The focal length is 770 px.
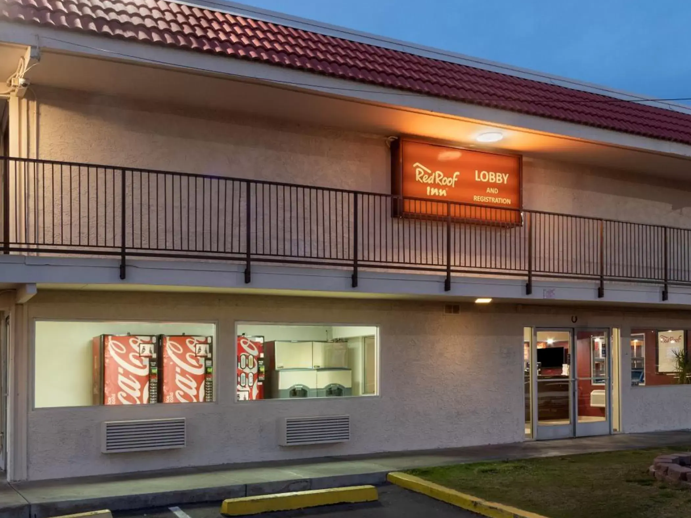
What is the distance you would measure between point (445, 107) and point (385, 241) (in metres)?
2.53

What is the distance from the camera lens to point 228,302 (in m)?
12.1

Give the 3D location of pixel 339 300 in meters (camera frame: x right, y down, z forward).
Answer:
(-0.10, 0.70, 13.03)

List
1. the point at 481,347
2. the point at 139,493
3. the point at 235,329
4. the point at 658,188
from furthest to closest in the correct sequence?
the point at 658,188 > the point at 481,347 > the point at 235,329 > the point at 139,493

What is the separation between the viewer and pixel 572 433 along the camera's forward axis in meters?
15.4

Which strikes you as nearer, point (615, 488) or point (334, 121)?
point (615, 488)

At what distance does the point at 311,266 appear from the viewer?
41.6 feet

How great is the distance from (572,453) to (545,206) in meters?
4.98

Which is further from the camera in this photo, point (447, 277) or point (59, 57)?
point (447, 277)

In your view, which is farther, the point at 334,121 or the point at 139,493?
the point at 334,121

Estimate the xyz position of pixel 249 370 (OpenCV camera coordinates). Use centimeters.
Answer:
(-152, 178, 1224)

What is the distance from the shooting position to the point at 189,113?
12143 mm

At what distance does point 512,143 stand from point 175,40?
269 inches

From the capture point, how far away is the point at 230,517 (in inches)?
347

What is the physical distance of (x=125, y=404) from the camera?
11.2m

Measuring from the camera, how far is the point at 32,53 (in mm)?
9609

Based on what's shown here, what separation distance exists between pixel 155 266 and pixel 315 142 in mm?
4008

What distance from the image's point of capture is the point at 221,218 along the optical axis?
1238 cm

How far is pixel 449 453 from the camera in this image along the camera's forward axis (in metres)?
13.0

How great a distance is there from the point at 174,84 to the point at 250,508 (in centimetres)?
603

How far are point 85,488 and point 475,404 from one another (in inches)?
283

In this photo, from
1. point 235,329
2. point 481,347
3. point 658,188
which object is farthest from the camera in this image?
point 658,188

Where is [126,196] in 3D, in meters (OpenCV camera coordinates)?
(-3.26, -0.93, 11.55)
